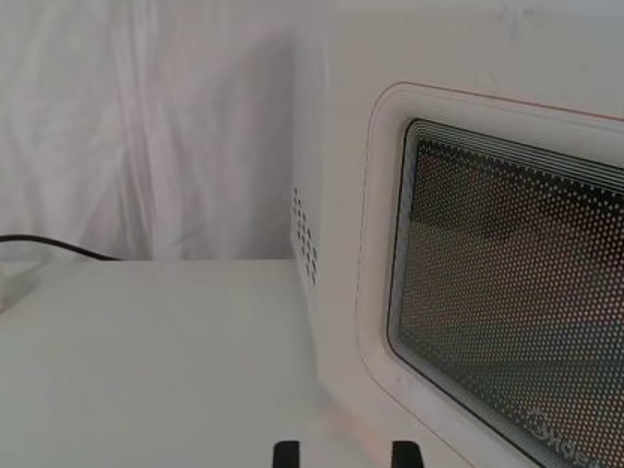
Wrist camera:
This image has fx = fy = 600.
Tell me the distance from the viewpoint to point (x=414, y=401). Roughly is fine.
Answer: about 31 cm
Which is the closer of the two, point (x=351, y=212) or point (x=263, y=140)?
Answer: point (x=351, y=212)
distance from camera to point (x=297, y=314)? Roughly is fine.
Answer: about 52 cm
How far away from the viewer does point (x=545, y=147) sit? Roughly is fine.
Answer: about 22 cm
